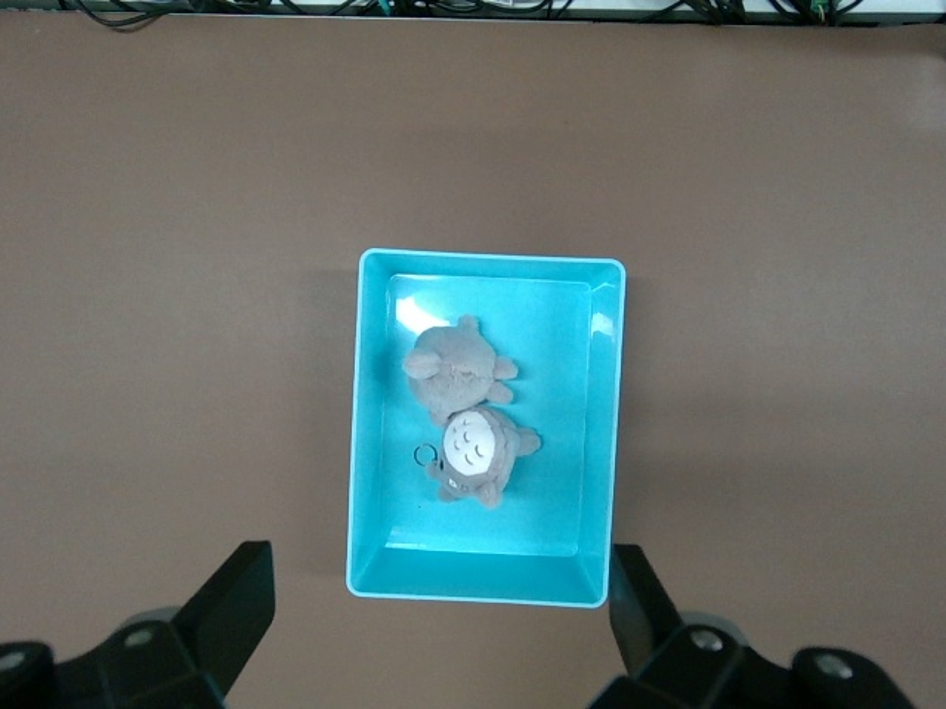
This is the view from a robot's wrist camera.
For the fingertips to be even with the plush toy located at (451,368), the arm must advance 39.7 cm.
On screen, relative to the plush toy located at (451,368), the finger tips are lower.
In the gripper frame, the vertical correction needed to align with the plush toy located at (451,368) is 2.0 cm up.
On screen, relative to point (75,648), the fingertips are higher.
